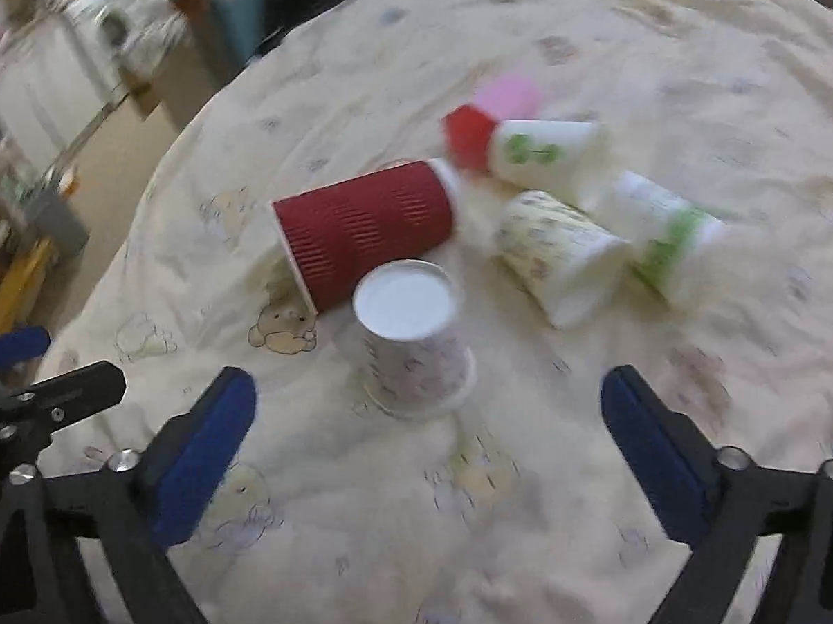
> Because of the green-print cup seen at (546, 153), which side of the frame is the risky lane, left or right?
right
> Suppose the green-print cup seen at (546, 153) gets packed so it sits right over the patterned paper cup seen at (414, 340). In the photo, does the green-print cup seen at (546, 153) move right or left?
left
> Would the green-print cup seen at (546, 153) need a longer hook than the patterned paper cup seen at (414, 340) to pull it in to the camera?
yes
